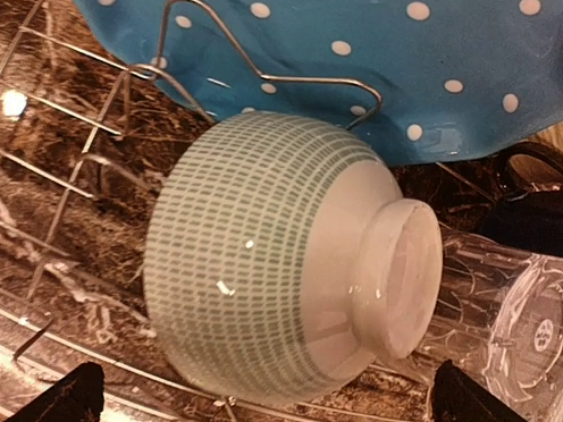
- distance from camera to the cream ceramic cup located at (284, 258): 97 millimeters
